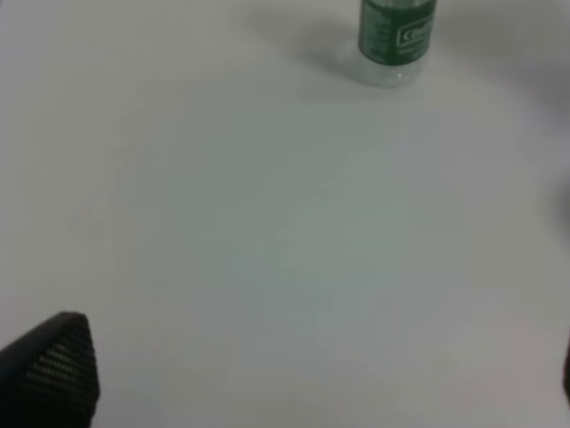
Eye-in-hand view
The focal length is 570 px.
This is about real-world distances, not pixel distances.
Measured point to point, the spot at (118, 86) and the spot at (185, 388) are 263 millimeters apart.
The spot at (186, 229) appears at a camera distance of 382 millimeters.
As the crow flies, the spot at (508, 420) to the spot at (419, 151) is 192 millimeters.
The spot at (419, 151) is at a depth of 415 millimeters.
From the viewpoint, the spot at (118, 86) is farther than the spot at (508, 420) by approximately 169 millimeters.
Looking through the camera, the spot at (377, 383) is about 315 millimeters away.
The estimated depth of the spot at (185, 388) from the camera is 317 millimeters.
